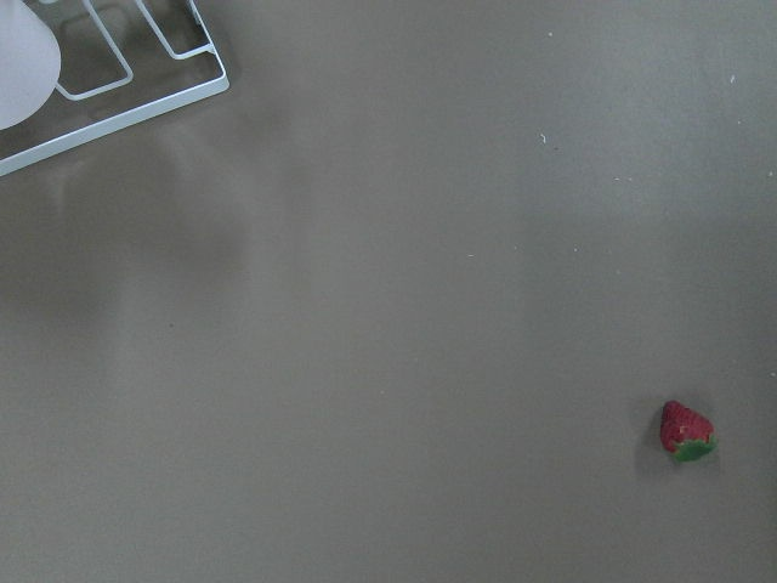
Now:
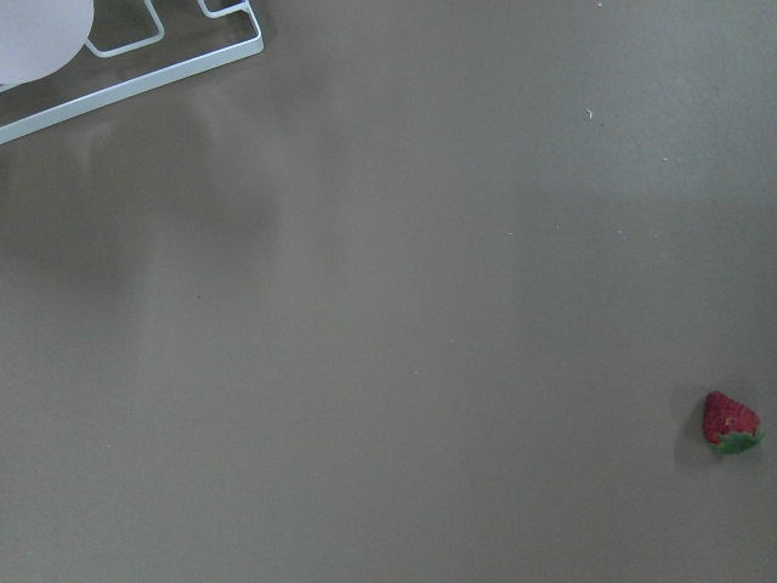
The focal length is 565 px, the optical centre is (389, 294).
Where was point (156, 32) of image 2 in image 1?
[124, 74]
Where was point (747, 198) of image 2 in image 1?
[697, 214]
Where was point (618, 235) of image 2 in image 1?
[574, 253]
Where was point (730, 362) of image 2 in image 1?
[685, 372]
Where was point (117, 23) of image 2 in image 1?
[87, 67]
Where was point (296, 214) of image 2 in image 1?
[264, 243]
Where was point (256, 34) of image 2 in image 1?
[221, 73]
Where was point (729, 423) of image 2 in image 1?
[682, 431]
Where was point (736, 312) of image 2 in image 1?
[689, 324]
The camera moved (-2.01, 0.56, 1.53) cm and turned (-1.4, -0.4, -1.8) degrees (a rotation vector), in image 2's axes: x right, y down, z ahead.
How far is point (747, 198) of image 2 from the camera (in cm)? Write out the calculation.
In image 1: (697, 214)
Lens distortion: small
With the camera's turn undone = (697, 214) rotated by (1.4, 0.4, 1.8) degrees = (706, 209)
Shift in x = 706 - 747 = -41 px
Pixels from centre = 706 - 389 = 317 px
Depth = (focal length * move right - pixels from centre * move ahead) / shift = (565 * (-2.01) - 317 * 1.53) / (-41) = (-1135.65 - 485.01) / (-41) = -1620.66 / (-41) = 39.5 cm
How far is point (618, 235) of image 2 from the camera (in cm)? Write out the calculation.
In image 1: (574, 253)
Lens distortion: small
With the camera's turn undone = (574, 253) rotated by (1.4, 0.4, 1.8) degrees = (580, 245)
Shift in x = 580 - 618 = -38 px
Pixels from centre = 580 - 389 = 191 px
Depth = (focal length * move right - pixels from centre * move ahead) / shift = (565 * (-2.01) - 191 * 1.53) / (-38) = (-1135.65 - 292.23) / (-38) = -1427.88 / (-38) = 37.6 cm
